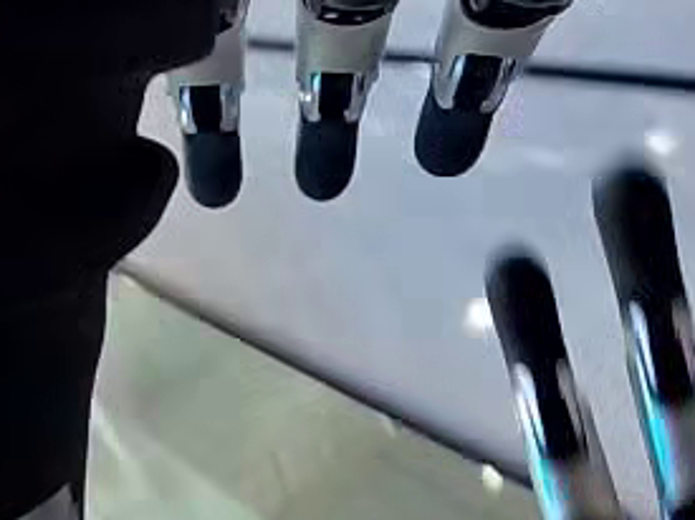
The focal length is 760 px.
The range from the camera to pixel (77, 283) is 0.06 meters.
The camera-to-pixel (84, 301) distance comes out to 0.06 meters.
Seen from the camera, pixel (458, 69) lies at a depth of 0.15 meters.
